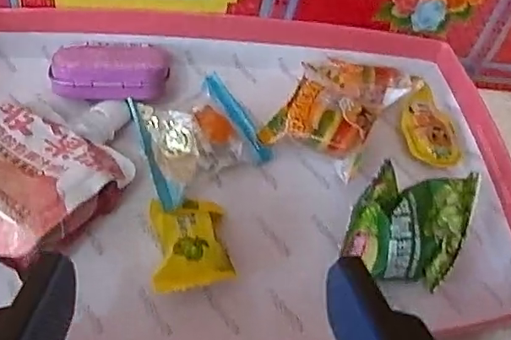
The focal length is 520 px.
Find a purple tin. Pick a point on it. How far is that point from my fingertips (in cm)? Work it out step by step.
Where the fingertips would meet: at (196, 263), depth ≈ 13.1 cm
Purple tin: at (94, 73), depth ≈ 23.6 cm
Forward = object depth − fingertip depth = 23.6 − 13.1 = 10.5 cm
Right of the fingertips ≈ -4.8 cm
Down from the fingertips ≈ -6.1 cm
Total distance = √(forward² + right² + down²) = √(10.5² + (-4.8)² + (-6.1)²) = 13.1 cm
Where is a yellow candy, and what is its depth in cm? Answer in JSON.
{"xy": [198, 260], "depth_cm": 19.6}
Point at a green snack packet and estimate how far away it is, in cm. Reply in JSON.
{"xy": [409, 233], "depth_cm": 20.0}
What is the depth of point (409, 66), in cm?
29.7
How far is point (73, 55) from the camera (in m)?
0.25
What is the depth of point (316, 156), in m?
0.26
